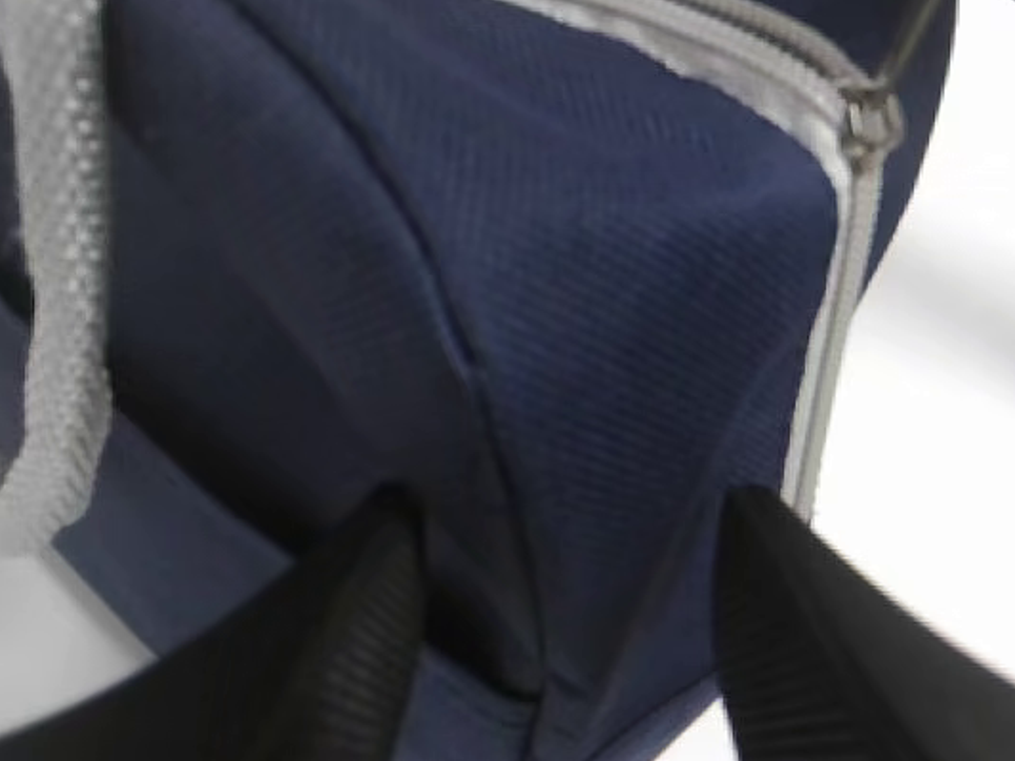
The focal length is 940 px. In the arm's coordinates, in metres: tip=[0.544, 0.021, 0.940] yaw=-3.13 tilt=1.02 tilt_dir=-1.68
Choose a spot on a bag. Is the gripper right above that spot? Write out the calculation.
Bag: pixel (527, 290)
Going straight down, the gripper lands at: (584, 612)
Gap right in the picture ≈ -0.015 m
Gap up in the picture ≈ 0.014 m
Picture right, in the arm's axes = (cos(yaw), sin(yaw)) = (cos(-3.13), sin(-3.13)) = (-1.000, -0.012)
Picture up, in the arm's axes = (-sin(yaw), cos(yaw)) = (0.012, -1.000)
Move = gap right × picture right + gap up × picture up = -0.015 × (-1.000, -0.012) + 0.014 × (0.012, -1.000) = (0.015, -0.014) m
Goal = tip + move = (0.544, 0.021) + (0.015, -0.014) = (0.559, 0.007) m
Length of the move = √(0.015² + (-0.014)²) = 0.021 m
Lined up (within 0.02 m)? 0.021 ≥ 0.02, so no
